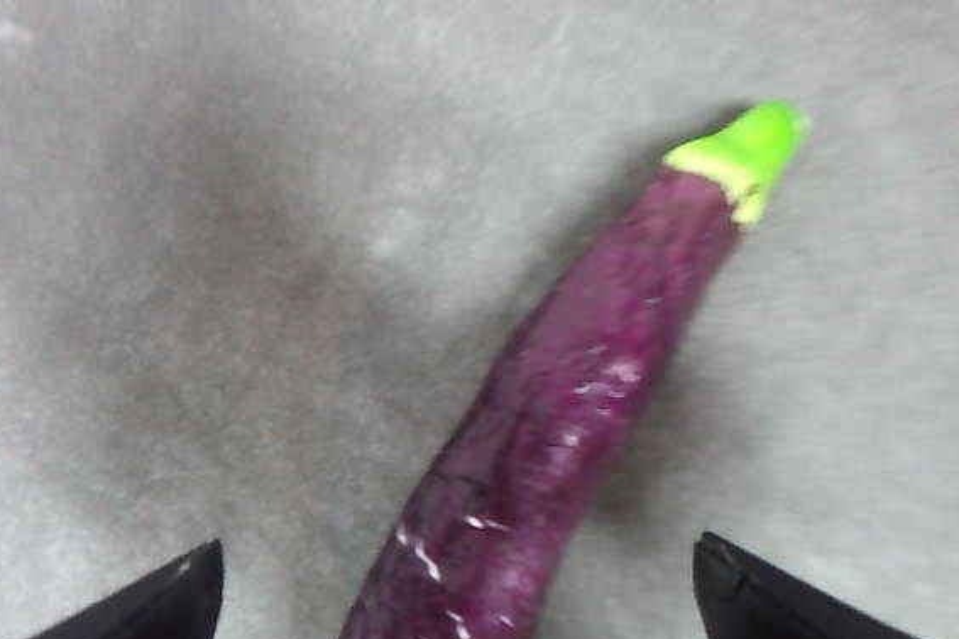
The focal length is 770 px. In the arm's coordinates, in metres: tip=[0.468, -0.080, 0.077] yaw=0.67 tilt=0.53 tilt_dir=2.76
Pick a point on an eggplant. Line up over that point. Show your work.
Eggplant: at (543, 464)
Spot straight below the gripper: (499, 547)
Gap right in the picture ≈ 0.009 m
Gap up in the picture ≈ 0.017 m
Picture right, in the arm's axes = (cos(yaw), sin(yaw)) = (cos(0.67), sin(0.67)) = (0.784, 0.621)
Picture up, in the arm's axes = (-sin(yaw), cos(yaw)) = (-0.621, 0.784)
Move = gap right × picture right + gap up × picture up = 0.009 × (0.784, 0.621) + 0.017 × (-0.621, 0.784) = (-0.004, 0.019) m
Goal = tip + move = (0.468, -0.080) + (-0.004, 0.019) = (0.464, -0.061) m
Length of the move = √((-0.004)² + 0.019²) = 0.019 m
Lined up before the move (within 0.02 m)? 0.019 < 0.02, so yes
